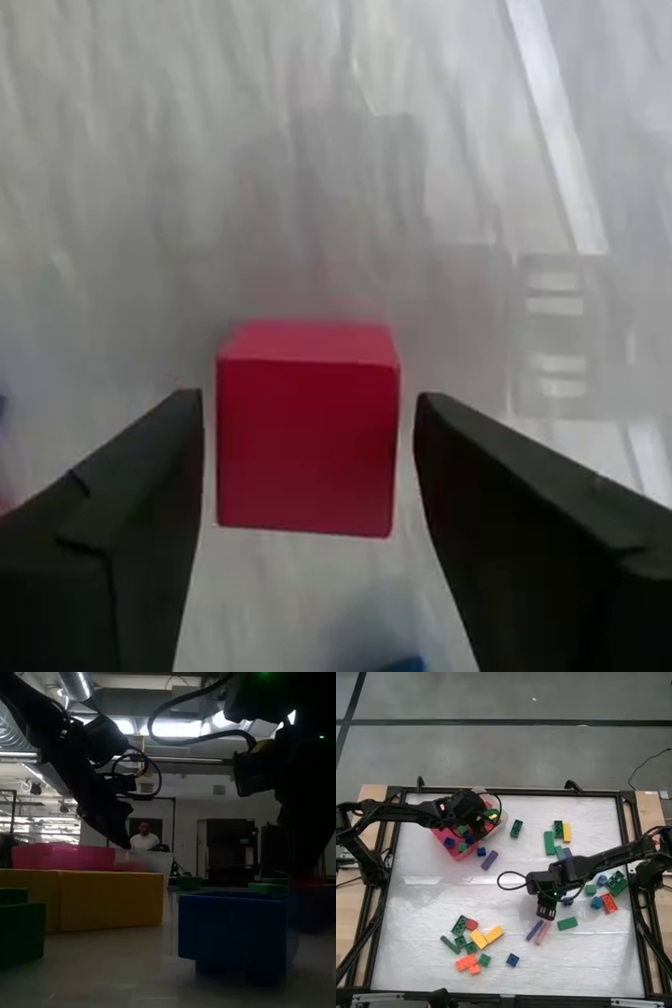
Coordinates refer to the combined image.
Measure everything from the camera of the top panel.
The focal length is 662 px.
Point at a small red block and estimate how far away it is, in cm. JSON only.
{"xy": [307, 451], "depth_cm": 10.5}
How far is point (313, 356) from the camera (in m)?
0.105
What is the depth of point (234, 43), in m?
0.127
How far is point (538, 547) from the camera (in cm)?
7.2
